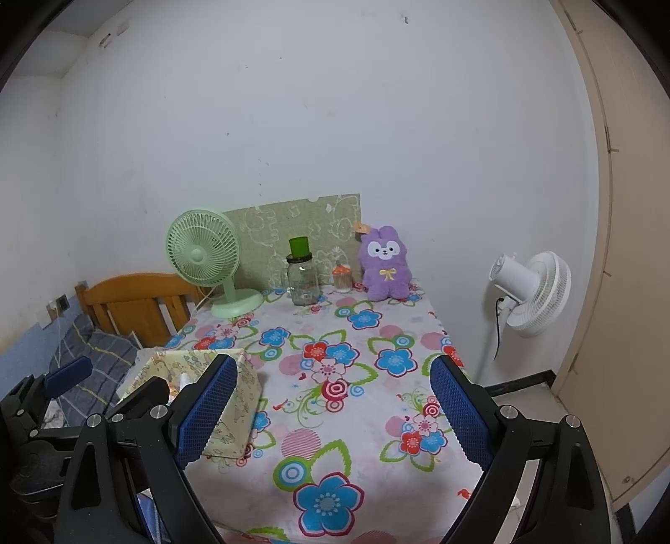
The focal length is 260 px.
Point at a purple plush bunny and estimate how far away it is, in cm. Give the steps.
Position in the image: (387, 274)
Edge pixels: (363, 267), (406, 260)
Apparent span = √((406 - 363)² + (267 - 260)²) = 44 px
Actual span ≈ 12.3 cm
Distance from the camera = focal length × actual span / apparent span = 260 × 12.3 / 44 = 72.7 cm
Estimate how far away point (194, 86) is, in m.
0.578
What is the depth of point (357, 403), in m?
0.383
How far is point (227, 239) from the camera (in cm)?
59.2
